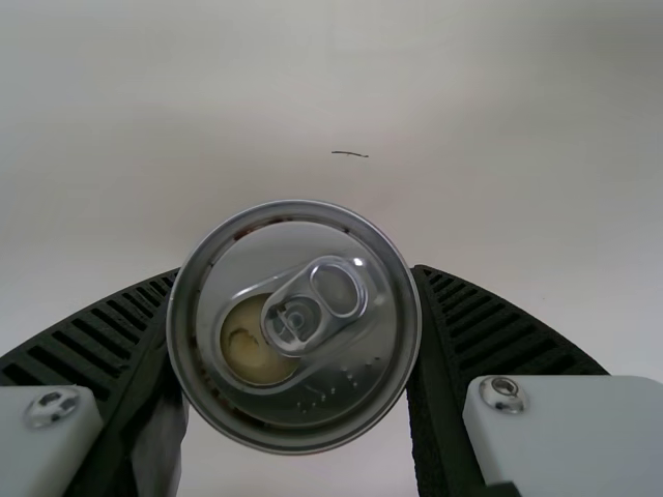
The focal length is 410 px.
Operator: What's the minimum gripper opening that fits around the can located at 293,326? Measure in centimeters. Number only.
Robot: 5.9
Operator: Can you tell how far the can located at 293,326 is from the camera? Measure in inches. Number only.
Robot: 3.8
